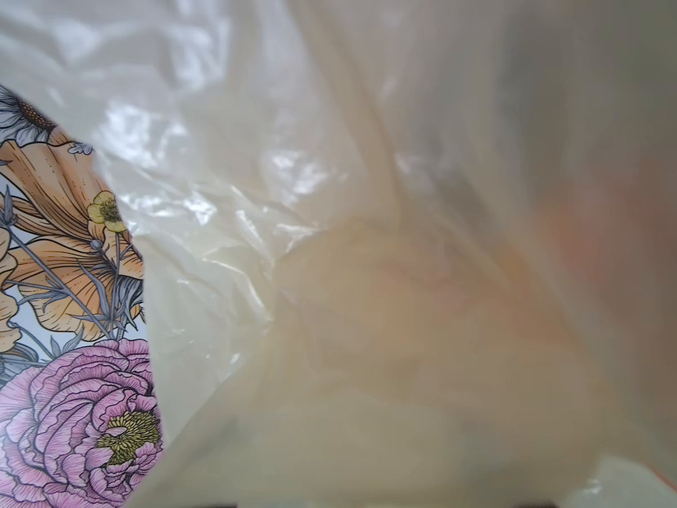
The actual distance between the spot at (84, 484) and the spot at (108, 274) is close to 36 cm.
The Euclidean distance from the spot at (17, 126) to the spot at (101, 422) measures 44 cm.
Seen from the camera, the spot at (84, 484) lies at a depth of 50 cm.
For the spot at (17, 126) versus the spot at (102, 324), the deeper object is the spot at (102, 324).
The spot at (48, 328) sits 45 cm from the camera.
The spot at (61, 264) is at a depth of 44 cm.
